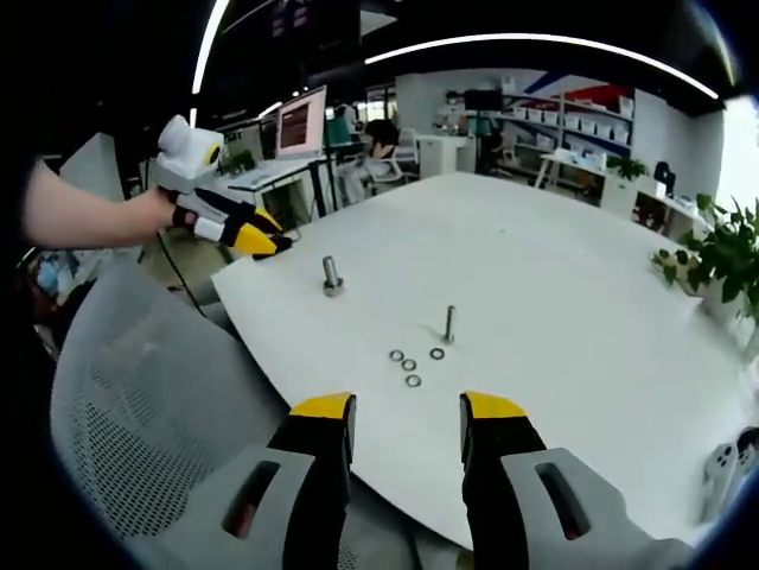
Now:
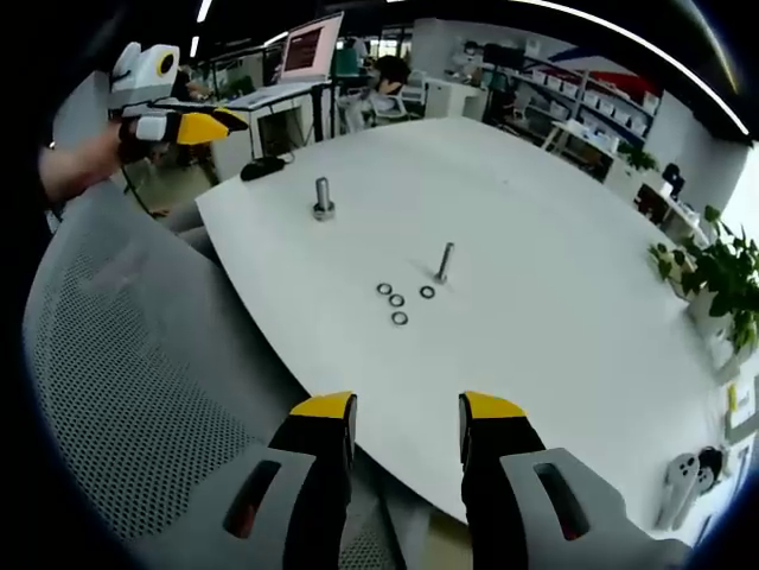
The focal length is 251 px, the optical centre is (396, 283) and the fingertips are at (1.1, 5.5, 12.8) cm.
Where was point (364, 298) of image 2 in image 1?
[379, 366]
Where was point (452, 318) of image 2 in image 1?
[463, 373]
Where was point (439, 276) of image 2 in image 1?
[446, 337]
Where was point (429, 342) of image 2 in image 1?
[443, 399]
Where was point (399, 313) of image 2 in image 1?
[412, 376]
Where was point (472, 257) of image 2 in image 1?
[477, 312]
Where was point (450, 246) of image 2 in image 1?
[452, 309]
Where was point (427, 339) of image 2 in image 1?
[440, 396]
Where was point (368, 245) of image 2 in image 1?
[377, 315]
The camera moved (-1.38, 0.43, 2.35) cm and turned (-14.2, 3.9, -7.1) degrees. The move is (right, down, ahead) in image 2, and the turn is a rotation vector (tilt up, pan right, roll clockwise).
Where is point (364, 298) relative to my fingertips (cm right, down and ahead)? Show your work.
In image 1: (379, 366)
Lens distortion: small
Corrected for the turn = (379, 366) rotated by (14.2, -3.9, 7.1) degrees = (357, 298)
Shift in x = 357 - 364 = -7 px, too small to triangulate
Depth by eye ~ 29.3 cm
Right of the camera = (x - centre x) * depth / focal length = (364 - 396) * 29.3 / 251 = -3.7 cm
Down from the camera = (y - centre y) * depth / focal length = (298 - 283) * 29.3 / 251 = 1.8 cm
Offset = (right, down, depth) - fingertips = (-3.7, 1.8, 29.3) - (1.1, 5.5, 12.8) = (-4.8, -3.7, 16.5) cm
Between the fingers? no
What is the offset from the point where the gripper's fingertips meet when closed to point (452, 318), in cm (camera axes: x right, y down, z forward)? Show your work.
In image 1: (463, 373)
Lens distortion: too large to triangulate
Depth by eye ~ 28.3 cm
Right of the camera ~ 6.4 cm
Down from the camera ~ 4.1 cm
Offset = (right, down, depth) - fingertips = (6.4, 4.1, 28.3) - (1.1, 5.5, 12.8) = (5.3, -1.4, 15.5) cm
Between the fingers? no
